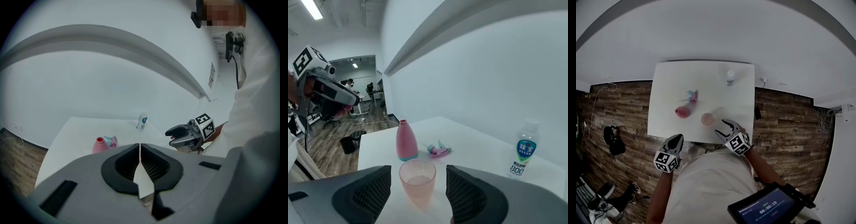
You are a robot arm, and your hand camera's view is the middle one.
which of the point at (427, 88) and the point at (468, 155) does the camera see from farther away
Reply in plain English.
Answer: Depth comparison of the point at (427, 88) and the point at (468, 155): the farther is the point at (427, 88).
what's the real distance the opaque pink narrow-necked container at pixel (406, 141) to the point at (335, 135)
(Unit: cm) Reply in plain English.
Answer: Taking depth into account, the opaque pink narrow-necked container at pixel (406, 141) and the point at (335, 135) are 303 cm apart.
The opaque pink narrow-necked container at pixel (406, 141) — depth? (Unit: cm) Reply in plain English.
Answer: The z-distance from the camera to the opaque pink narrow-necked container at pixel (406, 141) is 34 cm.
Estimate the camera's range to the point at (483, 139). (Unit: cm) Reply in plain English.
Answer: Along the camera's viewing axis, the point at (483, 139) is 46 cm out.
Estimate the camera's range to the point at (335, 158). (Unit: cm) Reply in plain English.
Answer: In camera coordinates, the point at (335, 158) has a depth of 128 cm.
Of the point at (387, 116) and the point at (405, 116), which is a longer way from the camera? Reply in plain English.
Answer: For the point at (387, 116) versus the point at (405, 116), the deeper object is the point at (387, 116).
What is the distance between the camera and the point at (335, 135)? (Unit: cm) Reply in plain English.
Answer: The z-distance from the camera to the point at (335, 135) is 209 cm.
